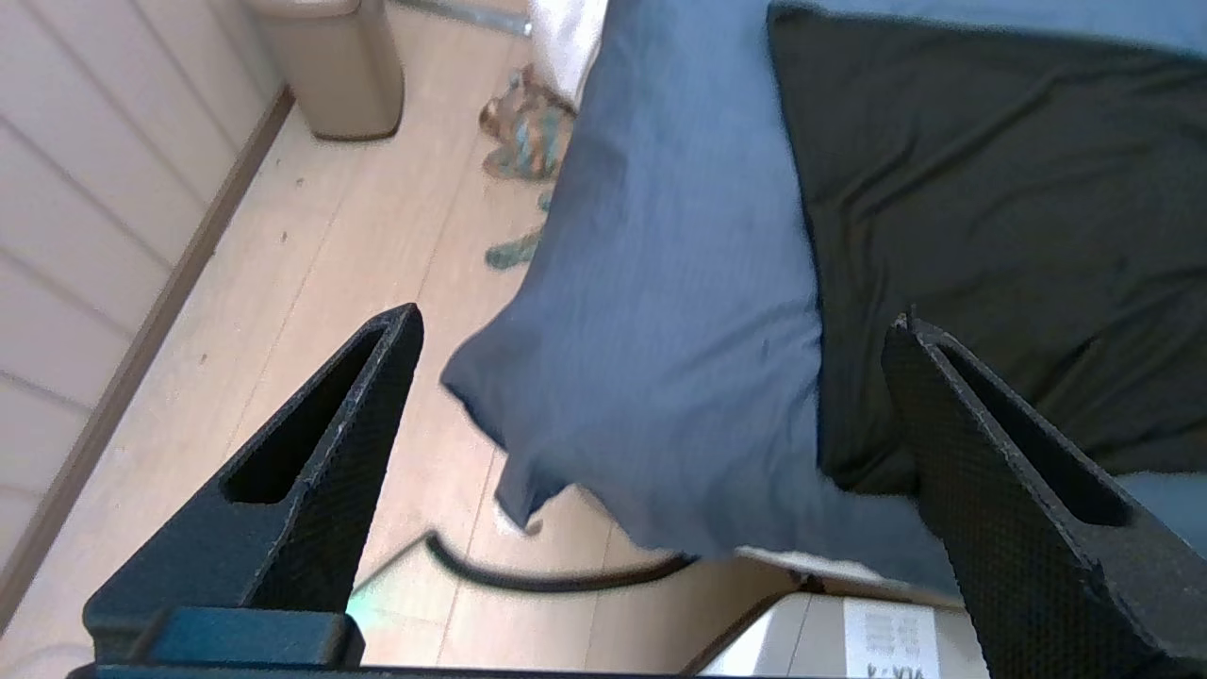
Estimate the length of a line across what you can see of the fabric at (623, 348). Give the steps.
True size ≈ 32.8 cm
Edge pixels: (463, 401), (815, 287)
Apparent size = √((815 − 463)² + (401 − 287)²) = 370 px
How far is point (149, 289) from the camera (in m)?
1.153
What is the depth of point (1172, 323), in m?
0.444
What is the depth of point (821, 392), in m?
0.442
